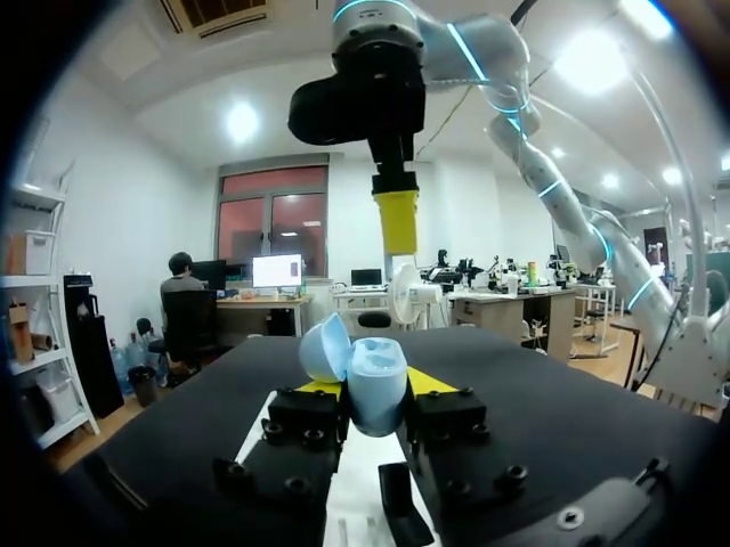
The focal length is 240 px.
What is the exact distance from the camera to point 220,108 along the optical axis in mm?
1443

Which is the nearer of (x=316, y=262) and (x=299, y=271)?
(x=299, y=271)

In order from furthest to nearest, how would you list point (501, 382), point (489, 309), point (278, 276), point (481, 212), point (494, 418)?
1. point (481, 212)
2. point (278, 276)
3. point (489, 309)
4. point (501, 382)
5. point (494, 418)

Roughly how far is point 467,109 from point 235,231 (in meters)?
3.113

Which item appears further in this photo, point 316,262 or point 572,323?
point 316,262

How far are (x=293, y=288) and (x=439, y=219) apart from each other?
1.927 m

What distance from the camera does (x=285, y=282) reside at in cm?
235.7

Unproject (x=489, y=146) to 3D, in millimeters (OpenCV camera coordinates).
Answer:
(1418, -1649, 2416)

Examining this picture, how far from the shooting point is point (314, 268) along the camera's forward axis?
2.879 meters

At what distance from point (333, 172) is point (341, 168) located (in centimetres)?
11.8

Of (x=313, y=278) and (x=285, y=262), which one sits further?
(x=313, y=278)

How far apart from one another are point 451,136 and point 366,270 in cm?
184.7

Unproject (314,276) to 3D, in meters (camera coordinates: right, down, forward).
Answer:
(-0.755, -0.029, 2.874)

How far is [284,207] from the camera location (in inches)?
112.12

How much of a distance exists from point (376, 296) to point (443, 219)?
1400 mm

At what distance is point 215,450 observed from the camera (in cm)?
15.1

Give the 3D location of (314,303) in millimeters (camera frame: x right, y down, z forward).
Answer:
(-695, 282, 2636)

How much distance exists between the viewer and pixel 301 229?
9.412ft

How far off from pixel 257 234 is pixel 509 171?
3.649 metres

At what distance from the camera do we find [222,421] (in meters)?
0.208

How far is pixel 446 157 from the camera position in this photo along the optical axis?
8.921 ft

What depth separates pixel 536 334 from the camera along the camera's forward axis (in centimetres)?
154.2

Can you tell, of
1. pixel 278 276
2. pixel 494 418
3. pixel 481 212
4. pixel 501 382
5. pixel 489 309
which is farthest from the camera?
pixel 481 212
